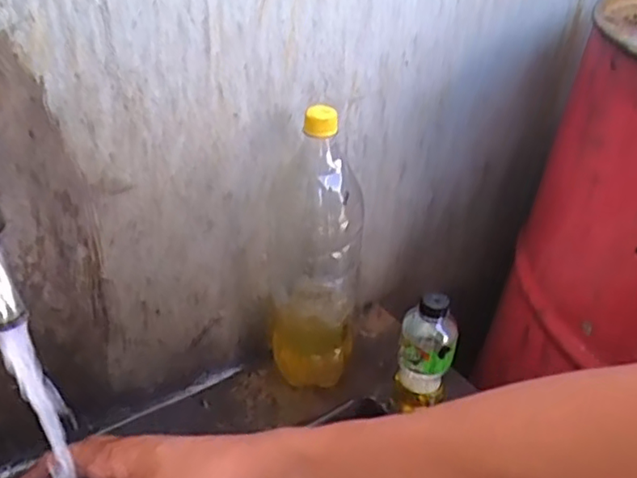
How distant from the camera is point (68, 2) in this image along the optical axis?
443mm

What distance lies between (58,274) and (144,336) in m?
0.13

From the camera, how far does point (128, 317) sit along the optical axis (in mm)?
621

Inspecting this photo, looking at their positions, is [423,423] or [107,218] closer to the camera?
[423,423]

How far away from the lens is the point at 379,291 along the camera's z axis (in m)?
0.85

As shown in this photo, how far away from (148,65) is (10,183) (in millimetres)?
141

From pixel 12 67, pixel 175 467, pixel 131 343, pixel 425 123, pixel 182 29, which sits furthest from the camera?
pixel 425 123

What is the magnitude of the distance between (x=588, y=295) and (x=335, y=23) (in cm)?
37.8

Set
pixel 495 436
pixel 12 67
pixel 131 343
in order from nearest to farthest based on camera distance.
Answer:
pixel 495 436 → pixel 12 67 → pixel 131 343

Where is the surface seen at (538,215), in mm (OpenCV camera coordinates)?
(260, -27, 738)

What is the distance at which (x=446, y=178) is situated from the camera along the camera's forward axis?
0.82m

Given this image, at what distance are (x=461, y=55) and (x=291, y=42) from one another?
0.24m

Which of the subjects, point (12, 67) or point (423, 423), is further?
point (12, 67)

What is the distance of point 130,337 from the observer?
635mm

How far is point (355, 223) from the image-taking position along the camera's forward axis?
616mm

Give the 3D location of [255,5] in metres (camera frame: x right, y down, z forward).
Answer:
(-0.054, -0.200, 0.533)

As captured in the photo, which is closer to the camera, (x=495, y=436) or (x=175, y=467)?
(x=495, y=436)

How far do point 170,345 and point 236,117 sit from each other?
0.26 meters

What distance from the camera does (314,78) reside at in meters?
0.61

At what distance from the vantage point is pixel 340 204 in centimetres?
59.3

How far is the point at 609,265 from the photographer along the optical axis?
62.4cm

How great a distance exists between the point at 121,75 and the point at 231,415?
385mm

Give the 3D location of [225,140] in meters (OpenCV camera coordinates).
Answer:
(-0.086, -0.091, 0.581)
